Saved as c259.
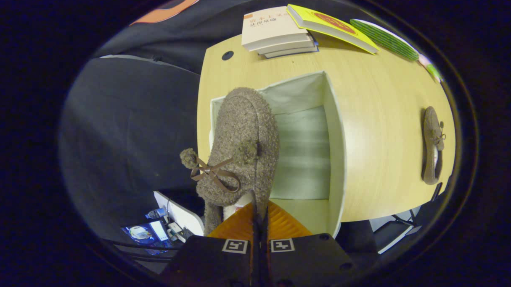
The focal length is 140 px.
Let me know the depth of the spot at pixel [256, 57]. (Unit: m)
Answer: 0.383
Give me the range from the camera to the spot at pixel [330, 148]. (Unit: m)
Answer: 0.283
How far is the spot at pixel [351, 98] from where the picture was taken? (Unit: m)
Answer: 0.264
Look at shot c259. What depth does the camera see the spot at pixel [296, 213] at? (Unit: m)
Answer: 0.249
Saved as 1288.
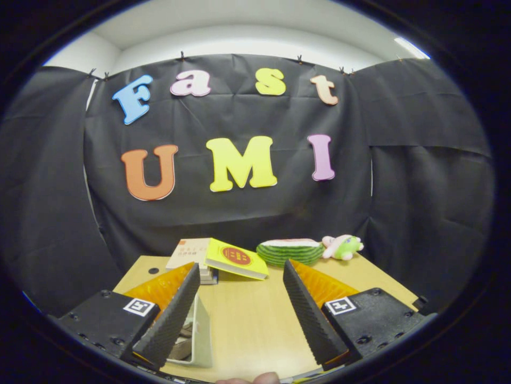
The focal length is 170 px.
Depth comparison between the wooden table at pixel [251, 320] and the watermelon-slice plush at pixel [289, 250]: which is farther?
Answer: watermelon-slice plush
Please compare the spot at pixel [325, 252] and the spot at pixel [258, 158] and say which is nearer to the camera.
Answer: spot at pixel [325, 252]
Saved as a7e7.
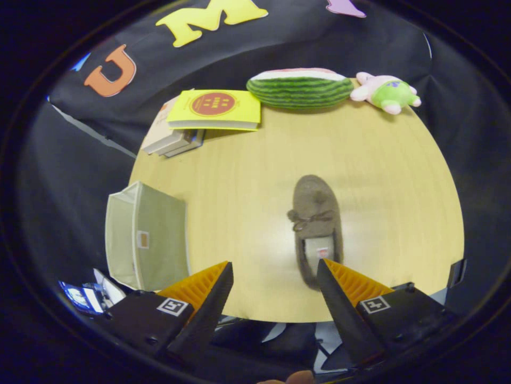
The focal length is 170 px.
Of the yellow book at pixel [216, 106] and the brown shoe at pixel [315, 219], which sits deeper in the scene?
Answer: yellow book
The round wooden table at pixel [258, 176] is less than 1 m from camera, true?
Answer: Yep
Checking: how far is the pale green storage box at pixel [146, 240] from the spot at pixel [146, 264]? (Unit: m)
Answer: 0.059
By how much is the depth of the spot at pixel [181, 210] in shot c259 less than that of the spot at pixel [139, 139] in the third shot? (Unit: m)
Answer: 0.275
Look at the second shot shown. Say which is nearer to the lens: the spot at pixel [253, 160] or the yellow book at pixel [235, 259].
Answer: yellow book at pixel [235, 259]
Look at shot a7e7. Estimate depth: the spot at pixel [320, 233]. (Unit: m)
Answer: 0.241
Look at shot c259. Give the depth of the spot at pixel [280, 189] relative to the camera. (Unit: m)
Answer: 0.330
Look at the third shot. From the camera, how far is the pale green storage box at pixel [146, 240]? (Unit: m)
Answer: 0.308
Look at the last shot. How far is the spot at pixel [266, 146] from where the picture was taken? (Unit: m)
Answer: 0.451
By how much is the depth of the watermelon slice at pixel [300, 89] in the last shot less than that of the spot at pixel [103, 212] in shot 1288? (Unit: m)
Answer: 0.428
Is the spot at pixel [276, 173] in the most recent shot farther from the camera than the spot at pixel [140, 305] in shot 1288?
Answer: Yep
